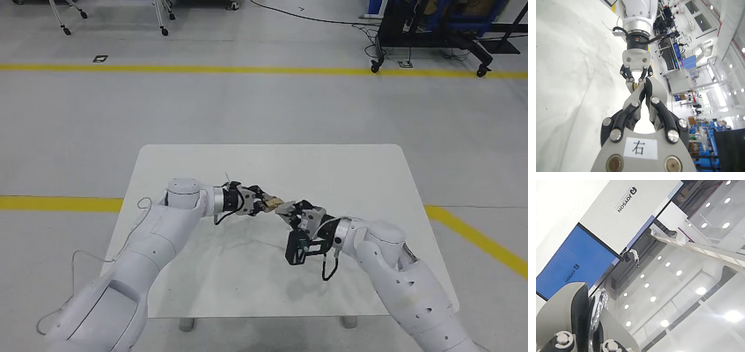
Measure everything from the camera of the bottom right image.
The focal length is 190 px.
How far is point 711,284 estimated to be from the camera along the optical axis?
10783 mm

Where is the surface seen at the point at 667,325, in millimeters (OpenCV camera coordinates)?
(1569, 3365, 10703)

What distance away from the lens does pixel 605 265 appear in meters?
3.193

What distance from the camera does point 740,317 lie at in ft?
28.130

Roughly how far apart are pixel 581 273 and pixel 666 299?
29.547 ft

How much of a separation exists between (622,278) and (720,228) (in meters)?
6.603

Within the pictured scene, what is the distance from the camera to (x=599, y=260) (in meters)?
3.168

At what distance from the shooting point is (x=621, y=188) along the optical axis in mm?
2924

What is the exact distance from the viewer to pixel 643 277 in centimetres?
1359.9

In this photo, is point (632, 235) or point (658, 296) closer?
point (632, 235)

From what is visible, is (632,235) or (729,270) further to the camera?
(729,270)

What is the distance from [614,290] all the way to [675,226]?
574.5 cm

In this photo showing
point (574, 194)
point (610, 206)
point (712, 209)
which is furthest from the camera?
point (712, 209)

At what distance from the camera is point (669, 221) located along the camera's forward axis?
12630mm

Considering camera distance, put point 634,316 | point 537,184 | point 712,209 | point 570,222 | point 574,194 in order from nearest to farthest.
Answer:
point 537,184
point 574,194
point 570,222
point 634,316
point 712,209

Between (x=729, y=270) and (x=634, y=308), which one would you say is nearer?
(x=729, y=270)

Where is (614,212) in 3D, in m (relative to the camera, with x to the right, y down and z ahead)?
(-0.410, -0.818, 3.006)

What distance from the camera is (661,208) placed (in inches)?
119.57

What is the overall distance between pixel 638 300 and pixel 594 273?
9691 mm

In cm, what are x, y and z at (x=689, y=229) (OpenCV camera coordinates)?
(284.2, -213.9, 1261.5)

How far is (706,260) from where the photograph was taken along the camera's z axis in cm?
1177.2

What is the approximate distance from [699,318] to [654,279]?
407.1 centimetres

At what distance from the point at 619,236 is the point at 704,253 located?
9.425 metres
